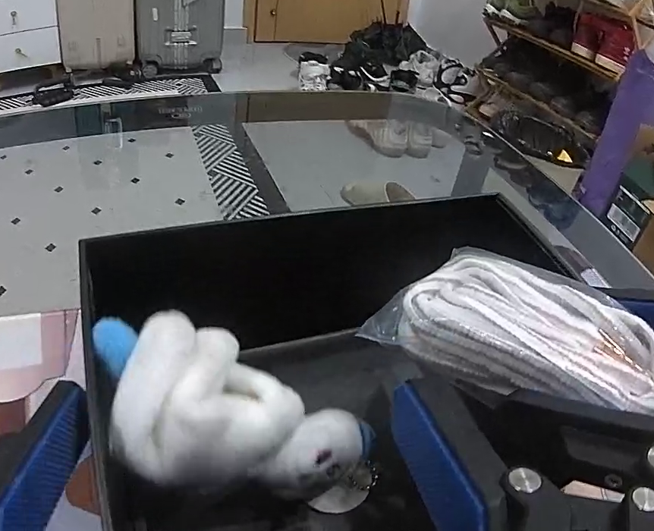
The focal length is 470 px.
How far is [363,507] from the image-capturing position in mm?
148

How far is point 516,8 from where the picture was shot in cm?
144.4

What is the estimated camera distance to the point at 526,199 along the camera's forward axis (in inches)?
16.46

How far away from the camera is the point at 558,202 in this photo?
0.412m

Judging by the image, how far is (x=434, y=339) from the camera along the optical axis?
0.134m

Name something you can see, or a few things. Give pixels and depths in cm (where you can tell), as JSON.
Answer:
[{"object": "round glass table", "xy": [5, 212]}, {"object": "black box", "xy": [293, 231], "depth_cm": 16.3}, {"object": "white plush toy", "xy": [218, 410], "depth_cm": 10.1}]

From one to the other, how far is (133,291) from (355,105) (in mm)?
421

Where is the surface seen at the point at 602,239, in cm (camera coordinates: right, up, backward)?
(25.3, 2.2, -37.1)

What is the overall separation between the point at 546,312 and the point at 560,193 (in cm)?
34.6

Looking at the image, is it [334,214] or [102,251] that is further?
[334,214]

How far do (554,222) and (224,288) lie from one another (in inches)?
13.61

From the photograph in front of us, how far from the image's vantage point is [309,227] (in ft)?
0.540

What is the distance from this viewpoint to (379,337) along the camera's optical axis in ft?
0.477

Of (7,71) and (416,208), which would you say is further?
(7,71)

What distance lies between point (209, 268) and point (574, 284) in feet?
0.408

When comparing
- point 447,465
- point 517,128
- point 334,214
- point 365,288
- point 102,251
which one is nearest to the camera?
point 447,465

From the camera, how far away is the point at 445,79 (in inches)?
74.86

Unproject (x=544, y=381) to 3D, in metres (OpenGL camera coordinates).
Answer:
(0.062, -0.032, -0.118)
